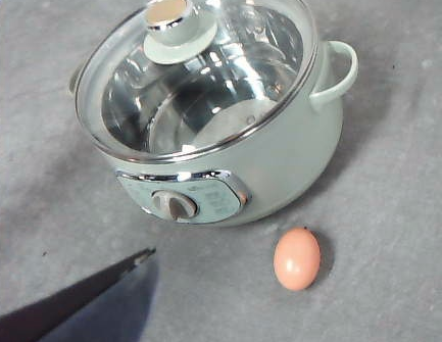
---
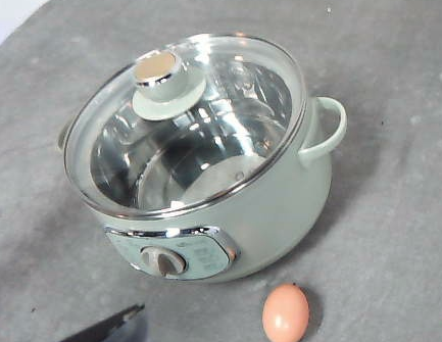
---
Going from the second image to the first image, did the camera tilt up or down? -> down
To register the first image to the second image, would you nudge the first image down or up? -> down
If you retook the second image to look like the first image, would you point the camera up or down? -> down
